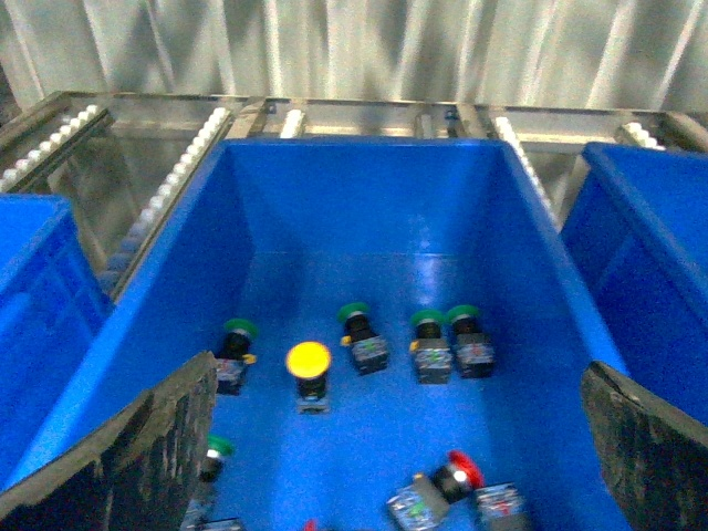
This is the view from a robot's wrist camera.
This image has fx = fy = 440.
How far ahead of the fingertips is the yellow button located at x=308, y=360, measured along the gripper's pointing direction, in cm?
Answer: That'd be 26.2 cm.
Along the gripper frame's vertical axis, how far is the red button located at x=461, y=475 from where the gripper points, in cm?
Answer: The TCP, moving up or down in the gripper frame to center on the red button located at x=461, y=475, needs to go 26.7 cm down.
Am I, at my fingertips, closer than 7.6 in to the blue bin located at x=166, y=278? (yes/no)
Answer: no
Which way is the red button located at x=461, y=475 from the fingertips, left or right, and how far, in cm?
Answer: About 8.3 cm to the right.
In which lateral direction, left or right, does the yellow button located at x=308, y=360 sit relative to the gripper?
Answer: I'd say left.
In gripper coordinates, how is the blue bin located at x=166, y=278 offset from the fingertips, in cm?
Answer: The TCP reaches the blue bin located at x=166, y=278 after a tool-frame translation of 17.0 cm to the left, 12.6 cm down and 25.1 cm forward.
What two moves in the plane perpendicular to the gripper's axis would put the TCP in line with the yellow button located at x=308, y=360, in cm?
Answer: Move 5.4 cm to the left and 22.9 cm down.
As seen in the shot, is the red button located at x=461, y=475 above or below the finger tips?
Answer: The red button located at x=461, y=475 appears below the finger tips in the shot.
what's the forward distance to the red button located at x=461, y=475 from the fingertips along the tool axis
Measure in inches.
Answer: About 6.3 in.
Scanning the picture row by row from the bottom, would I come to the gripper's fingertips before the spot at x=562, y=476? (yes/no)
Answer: No.
